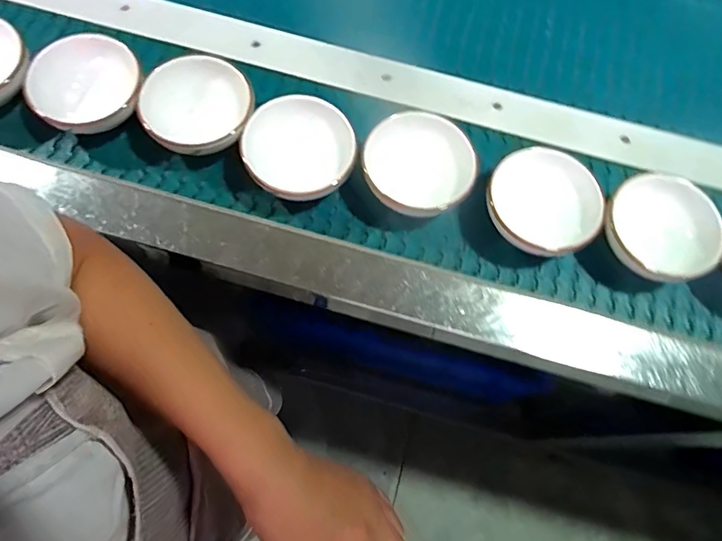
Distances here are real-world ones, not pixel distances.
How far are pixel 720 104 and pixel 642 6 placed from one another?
16.3 centimetres

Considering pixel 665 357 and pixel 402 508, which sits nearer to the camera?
pixel 665 357

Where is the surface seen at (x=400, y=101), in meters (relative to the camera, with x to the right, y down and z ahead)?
(0.044, -0.189, 0.571)

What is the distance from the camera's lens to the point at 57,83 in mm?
520

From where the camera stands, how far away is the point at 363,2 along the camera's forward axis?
0.611 metres

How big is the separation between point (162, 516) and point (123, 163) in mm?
342

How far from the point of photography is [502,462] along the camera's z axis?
1.177 meters

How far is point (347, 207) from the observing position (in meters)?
0.522

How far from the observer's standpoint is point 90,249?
0.323 m

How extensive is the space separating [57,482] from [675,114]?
2.205ft

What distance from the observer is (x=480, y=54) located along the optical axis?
59.8cm

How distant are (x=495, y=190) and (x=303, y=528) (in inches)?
13.36

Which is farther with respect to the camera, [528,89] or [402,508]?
[402,508]

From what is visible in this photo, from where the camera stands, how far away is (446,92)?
0.575 m

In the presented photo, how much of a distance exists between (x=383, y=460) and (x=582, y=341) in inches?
36.95

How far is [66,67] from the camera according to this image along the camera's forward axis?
521 millimetres

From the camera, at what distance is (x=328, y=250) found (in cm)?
46.1

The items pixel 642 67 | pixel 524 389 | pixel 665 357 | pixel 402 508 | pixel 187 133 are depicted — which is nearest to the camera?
pixel 665 357

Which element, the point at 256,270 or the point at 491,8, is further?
the point at 491,8

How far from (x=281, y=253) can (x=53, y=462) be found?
26.4cm

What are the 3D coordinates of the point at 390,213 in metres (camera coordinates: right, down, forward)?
(0.030, -0.058, 0.522)

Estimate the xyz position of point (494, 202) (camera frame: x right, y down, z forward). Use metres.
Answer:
(0.127, -0.065, 0.486)

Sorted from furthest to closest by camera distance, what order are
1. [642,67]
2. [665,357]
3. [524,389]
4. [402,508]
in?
[402,508], [524,389], [642,67], [665,357]
